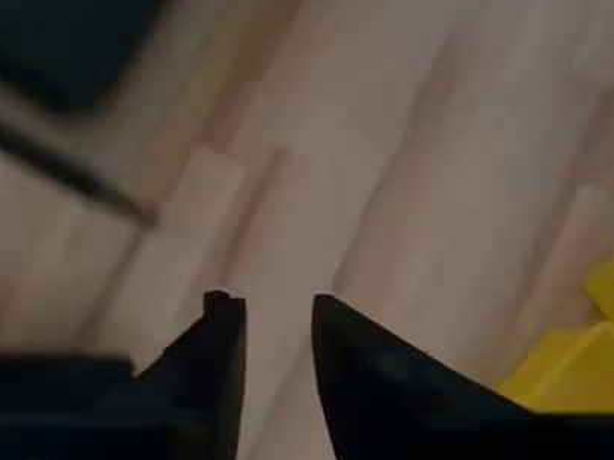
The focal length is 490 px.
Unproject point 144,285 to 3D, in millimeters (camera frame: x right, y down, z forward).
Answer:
(-123, 42, 356)

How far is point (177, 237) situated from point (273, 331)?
10.2cm

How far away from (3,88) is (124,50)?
55mm

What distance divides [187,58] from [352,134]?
0.14m

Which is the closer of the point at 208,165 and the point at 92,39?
the point at 92,39

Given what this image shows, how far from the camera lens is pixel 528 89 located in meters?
0.41

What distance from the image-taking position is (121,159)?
14.08 inches

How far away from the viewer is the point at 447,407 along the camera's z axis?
6.3 cm

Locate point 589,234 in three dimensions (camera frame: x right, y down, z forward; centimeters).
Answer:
(22.3, 0.4, 42.1)

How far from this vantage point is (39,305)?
34.1 cm

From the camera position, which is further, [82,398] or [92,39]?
[82,398]

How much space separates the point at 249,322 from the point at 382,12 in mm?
263

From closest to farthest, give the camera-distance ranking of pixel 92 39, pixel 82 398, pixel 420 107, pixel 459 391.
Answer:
pixel 459 391, pixel 92 39, pixel 82 398, pixel 420 107

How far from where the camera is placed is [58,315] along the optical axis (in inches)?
13.51

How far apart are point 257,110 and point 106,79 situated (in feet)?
0.57

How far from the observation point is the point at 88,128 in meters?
0.21

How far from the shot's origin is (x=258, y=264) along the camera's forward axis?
0.37 meters

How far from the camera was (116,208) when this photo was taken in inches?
13.97

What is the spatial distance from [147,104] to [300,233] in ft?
0.51

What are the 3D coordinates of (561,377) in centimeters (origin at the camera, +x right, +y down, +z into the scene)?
(19.4, 11.4, 40.2)

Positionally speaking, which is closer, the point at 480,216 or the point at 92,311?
the point at 92,311

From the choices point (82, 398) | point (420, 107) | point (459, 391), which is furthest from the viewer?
point (420, 107)

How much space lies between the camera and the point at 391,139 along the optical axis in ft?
1.29
